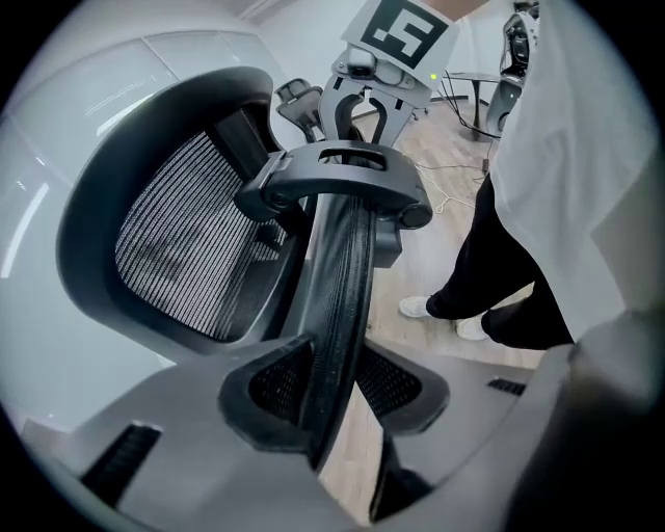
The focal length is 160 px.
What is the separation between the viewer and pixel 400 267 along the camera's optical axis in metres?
0.905

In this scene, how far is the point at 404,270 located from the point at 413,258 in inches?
3.79

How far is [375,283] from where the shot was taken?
36.68 inches

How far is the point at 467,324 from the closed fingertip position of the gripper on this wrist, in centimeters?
85.6

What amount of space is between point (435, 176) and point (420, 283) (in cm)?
95.1

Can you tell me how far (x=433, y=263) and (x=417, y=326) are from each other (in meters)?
0.375

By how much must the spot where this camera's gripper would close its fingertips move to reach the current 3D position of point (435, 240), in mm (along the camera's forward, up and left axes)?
(762, 199, -629)

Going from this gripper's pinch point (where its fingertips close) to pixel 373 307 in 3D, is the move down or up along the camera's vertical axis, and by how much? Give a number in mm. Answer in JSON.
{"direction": "down", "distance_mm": 200}

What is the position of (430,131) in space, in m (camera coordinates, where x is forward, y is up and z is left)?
(1.370, 1.602, -1.169)

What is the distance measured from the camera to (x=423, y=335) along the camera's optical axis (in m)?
0.696

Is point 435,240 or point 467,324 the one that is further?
point 435,240

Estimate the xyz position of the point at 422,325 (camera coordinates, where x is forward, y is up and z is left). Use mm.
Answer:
(719, -322, -459)

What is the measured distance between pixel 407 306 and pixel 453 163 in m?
1.329

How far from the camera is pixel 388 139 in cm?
14.9

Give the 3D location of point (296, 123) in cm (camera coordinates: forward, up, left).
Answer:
(120.3, 137.6, 36.2)

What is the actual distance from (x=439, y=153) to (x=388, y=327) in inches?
64.91

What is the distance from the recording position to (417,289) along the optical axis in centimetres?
81.0

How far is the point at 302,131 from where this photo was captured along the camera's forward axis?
130.6 cm

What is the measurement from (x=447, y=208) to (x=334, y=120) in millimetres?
1129

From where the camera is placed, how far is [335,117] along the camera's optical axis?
0.467ft

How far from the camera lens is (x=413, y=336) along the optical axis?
71.9 cm

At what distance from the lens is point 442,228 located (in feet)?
2.899
